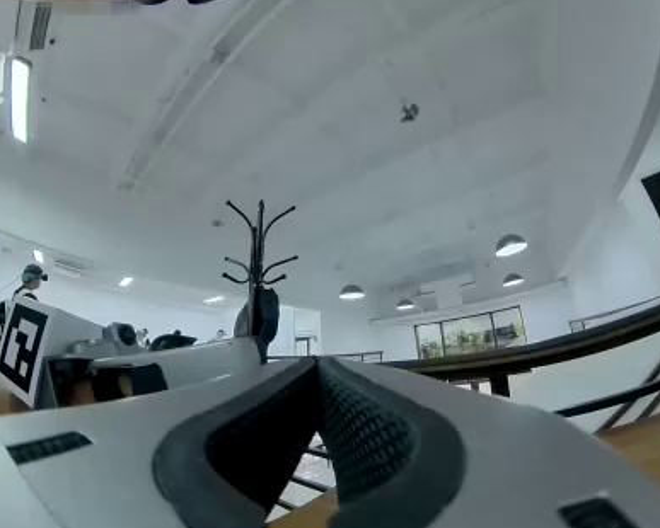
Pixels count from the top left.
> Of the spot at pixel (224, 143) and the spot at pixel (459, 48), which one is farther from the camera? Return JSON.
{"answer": "spot at pixel (224, 143)"}
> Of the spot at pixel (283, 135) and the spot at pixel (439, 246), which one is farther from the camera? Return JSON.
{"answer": "spot at pixel (439, 246)"}
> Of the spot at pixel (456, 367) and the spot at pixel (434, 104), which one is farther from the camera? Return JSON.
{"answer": "spot at pixel (434, 104)"}
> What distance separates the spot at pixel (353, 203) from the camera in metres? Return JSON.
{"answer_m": 5.07}
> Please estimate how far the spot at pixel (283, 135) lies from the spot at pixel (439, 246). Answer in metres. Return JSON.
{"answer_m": 5.17}
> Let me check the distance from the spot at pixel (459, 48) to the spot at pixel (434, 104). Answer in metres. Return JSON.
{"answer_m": 0.86}
